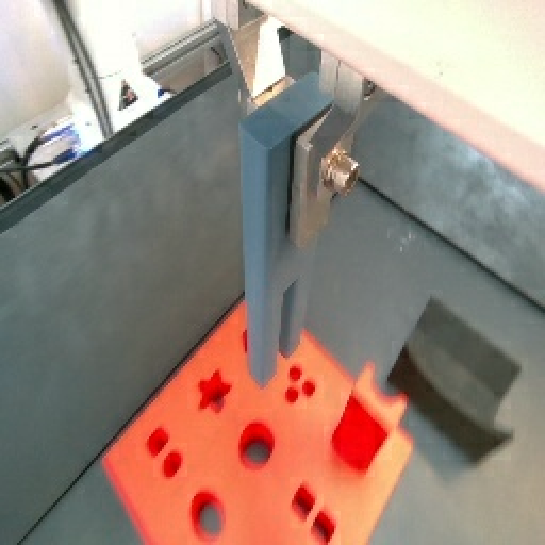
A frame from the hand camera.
The point at column 188, row 416 sits 36.3 cm from the camera.
The depth at the point at column 230, row 39 is 11.4 cm.
Between the point at column 37, row 54 and the point at column 171, row 507, the one that comes first in depth is the point at column 171, row 507.
The point at column 126, row 494 is at a depth of 32.7 cm.
The distance of the point at column 171, row 507 from the point at column 126, row 494 is about 4.7 cm.
